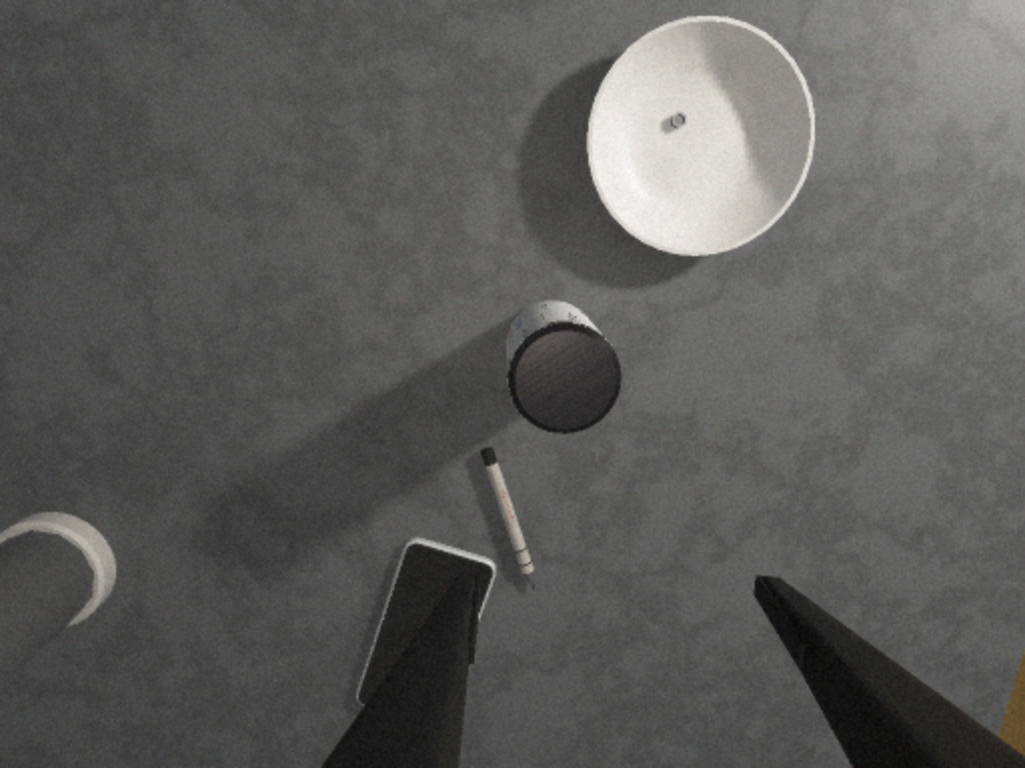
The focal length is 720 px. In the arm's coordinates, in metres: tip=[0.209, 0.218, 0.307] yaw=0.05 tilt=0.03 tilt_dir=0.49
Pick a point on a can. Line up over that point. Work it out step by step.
Can: at (561, 369)
Going straight down, the gripper lands at: (545, 358)
Gap right in the image: about 0.009 m
Gap up in the image: about -0.006 m
Image right, in the arm's axes = (cos(yaw), sin(yaw)) = (cos(0.05), sin(0.05)) = (0.999, 0.050)
Image up, in the arm's axes = (-sin(yaw), cos(yaw)) = (-0.050, 0.999)
Move = gap right * image right + gap up * image up = 0.009 * (0.999, 0.050) + (-0.006) * (-0.050, 0.999) = (0.009, -0.006) m
Goal = tip + move = (0.209, 0.218) + (0.009, -0.006) = (0.218, 0.212) m
Distance to move = sqrt(0.009^2 + (-0.006)^2) = 0.011 m
Lined up before moving (within 0.02 m)? 0.011 < 0.02, so yes
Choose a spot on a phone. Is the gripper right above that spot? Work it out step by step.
Phone: at (415, 601)
Going straight down, the gripper lands at: (545, 358)
Gap right in the image: about -0.094 m
Gap up in the image: about -0.218 m
Image right, in the arm's axes = (cos(yaw), sin(yaw)) = (cos(0.05), sin(0.05)) = (0.999, 0.050)
Image up, in the arm's axes = (-sin(yaw), cos(yaw)) = (-0.050, 0.999)
Move = gap right * image right + gap up * image up = -0.094 * (0.999, 0.050) + (-0.218) * (-0.050, 0.999) = (-0.083, -0.222) m
Goal = tip + move = (0.209, 0.218) + (-0.083, -0.222) = (0.126, -0.004) m
Distance to move = sqrt((-0.083)^2 + (-0.222)^2) = 0.237 m
Lined up (within 0.02 m)? 0.237 >= 0.02, so no
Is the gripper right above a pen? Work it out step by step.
Pen: at (509, 513)
Going straight down, the gripper lands at: (545, 358)
Gap right in the image: about -0.019 m
Gap up in the image: about -0.143 m
Image right, in the arm's axes = (cos(yaw), sin(yaw)) = (cos(0.05), sin(0.05)) = (0.999, 0.050)
Image up, in the arm's axes = (-sin(yaw), cos(yaw)) = (-0.050, 0.999)
Move = gap right * image right + gap up * image up = -0.019 * (0.999, 0.050) + (-0.143) * (-0.050, 0.999) = (-0.012, -0.144) m
Goal = tip + move = (0.209, 0.218) + (-0.012, -0.144) = (0.197, 0.074) m
Distance to move = sqrt((-0.012)^2 + (-0.144)^2) = 0.144 m
Lined up (within 0.02 m)? 0.144 >= 0.02, so no
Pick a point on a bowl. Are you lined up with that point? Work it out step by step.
Bowl: at (717, 145)
Going straight down, the gripper lands at: (545, 358)
Gap right in the image: about 0.125 m
Gap up in the image: about 0.128 m
Image right, in the arm's axes = (cos(yaw), sin(yaw)) = (cos(0.05), sin(0.05)) = (0.999, 0.050)
Image up, in the arm's axes = (-sin(yaw), cos(yaw)) = (-0.050, 0.999)
Move = gap right * image right + gap up * image up = 0.125 * (0.999, 0.050) + 0.128 * (-0.050, 0.999) = (0.118, 0.134) m
Goal = tip + move = (0.209, 0.218) + (0.118, 0.134) = (0.327, 0.352) m
Distance to move = sqrt(0.118^2 + 0.134^2) = 0.179 m
Lined up (within 0.02 m)? 0.179 >= 0.02, so no
